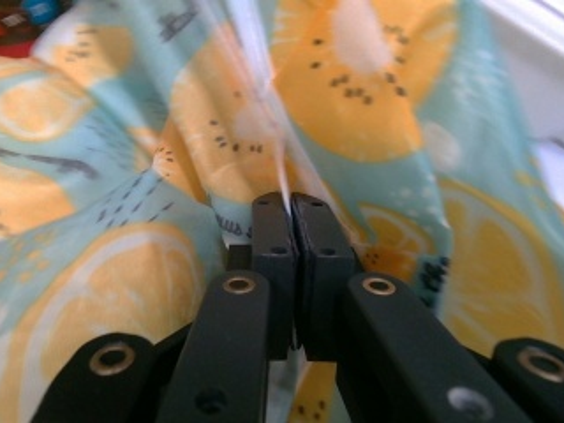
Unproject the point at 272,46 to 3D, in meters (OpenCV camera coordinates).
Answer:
(-0.003, -0.043, 0.100)

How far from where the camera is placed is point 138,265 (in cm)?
9.1

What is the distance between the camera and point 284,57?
0.327ft

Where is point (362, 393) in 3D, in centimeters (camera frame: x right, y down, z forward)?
(1.4, 3.2, 6.7)

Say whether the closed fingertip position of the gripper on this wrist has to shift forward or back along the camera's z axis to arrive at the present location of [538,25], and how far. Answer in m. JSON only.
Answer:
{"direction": "forward", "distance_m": 0.047}

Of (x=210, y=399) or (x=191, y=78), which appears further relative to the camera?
(x=191, y=78)

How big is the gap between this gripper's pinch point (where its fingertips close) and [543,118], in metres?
0.090

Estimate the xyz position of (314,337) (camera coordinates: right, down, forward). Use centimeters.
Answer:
(0.6, 2.6, 7.9)

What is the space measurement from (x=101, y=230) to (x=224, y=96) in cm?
4.7

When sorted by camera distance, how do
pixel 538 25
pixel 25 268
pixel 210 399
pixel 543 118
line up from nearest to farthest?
1. pixel 210 399
2. pixel 25 268
3. pixel 543 118
4. pixel 538 25

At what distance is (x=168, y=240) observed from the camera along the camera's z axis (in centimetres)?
9.5

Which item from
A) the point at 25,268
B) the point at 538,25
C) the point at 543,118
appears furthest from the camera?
the point at 538,25

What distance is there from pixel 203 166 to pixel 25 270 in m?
0.051

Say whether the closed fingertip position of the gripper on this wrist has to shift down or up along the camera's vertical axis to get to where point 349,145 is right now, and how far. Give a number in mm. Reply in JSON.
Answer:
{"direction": "up", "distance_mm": 23}

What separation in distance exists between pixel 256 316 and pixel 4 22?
0.120 meters

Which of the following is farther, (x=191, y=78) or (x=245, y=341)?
(x=191, y=78)

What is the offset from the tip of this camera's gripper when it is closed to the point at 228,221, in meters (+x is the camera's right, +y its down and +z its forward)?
(-0.014, -0.004, -0.014)

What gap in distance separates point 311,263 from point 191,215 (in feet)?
0.124

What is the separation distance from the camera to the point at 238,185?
0.328ft

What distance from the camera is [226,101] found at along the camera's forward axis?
0.325 ft

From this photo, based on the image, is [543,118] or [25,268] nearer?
[25,268]

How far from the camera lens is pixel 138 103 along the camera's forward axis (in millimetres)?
108

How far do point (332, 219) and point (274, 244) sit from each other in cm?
1.7

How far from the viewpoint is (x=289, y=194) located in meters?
0.101

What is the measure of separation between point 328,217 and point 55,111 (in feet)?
0.268

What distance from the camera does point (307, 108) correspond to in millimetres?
99

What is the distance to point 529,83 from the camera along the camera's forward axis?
11.6 centimetres
